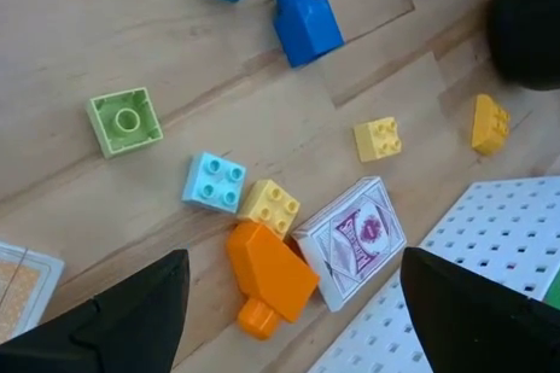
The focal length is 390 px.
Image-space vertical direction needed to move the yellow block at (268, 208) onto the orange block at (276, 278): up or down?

Down.

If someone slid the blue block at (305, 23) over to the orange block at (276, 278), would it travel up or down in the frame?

Down.

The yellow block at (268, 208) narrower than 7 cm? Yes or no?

Yes.

